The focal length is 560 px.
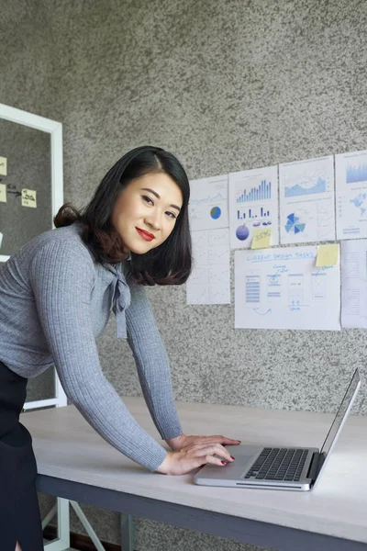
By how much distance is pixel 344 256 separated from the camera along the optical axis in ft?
5.57

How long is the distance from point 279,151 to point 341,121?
216 millimetres

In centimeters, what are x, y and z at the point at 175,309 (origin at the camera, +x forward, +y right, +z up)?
(208, -3, -12)

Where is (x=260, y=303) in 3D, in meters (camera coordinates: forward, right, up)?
(1.86, 0.25, -0.09)

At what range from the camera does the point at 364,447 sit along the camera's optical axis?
1246 millimetres

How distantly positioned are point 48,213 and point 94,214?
125 centimetres

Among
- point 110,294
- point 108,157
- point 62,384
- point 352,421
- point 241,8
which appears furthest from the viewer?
point 108,157

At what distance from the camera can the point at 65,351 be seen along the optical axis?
100 cm

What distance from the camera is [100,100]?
2322mm

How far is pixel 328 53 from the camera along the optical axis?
174 cm

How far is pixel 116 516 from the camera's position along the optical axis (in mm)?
2262

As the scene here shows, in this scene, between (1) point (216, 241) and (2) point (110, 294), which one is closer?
(2) point (110, 294)

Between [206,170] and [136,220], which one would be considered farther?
[206,170]

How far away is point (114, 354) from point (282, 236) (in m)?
0.87

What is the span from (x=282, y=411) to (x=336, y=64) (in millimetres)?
1083

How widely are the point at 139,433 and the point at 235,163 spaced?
1.16 metres

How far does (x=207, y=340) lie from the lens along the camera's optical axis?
1.98 m

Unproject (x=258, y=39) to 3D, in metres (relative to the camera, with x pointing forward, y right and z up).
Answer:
(1.88, 0.25, 0.79)

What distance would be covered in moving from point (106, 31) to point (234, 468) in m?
1.89

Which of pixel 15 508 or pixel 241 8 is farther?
pixel 241 8

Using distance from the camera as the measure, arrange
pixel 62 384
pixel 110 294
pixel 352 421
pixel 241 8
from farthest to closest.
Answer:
pixel 241 8 > pixel 352 421 > pixel 110 294 > pixel 62 384

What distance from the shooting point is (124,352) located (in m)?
2.24

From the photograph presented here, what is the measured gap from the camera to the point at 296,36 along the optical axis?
180 centimetres
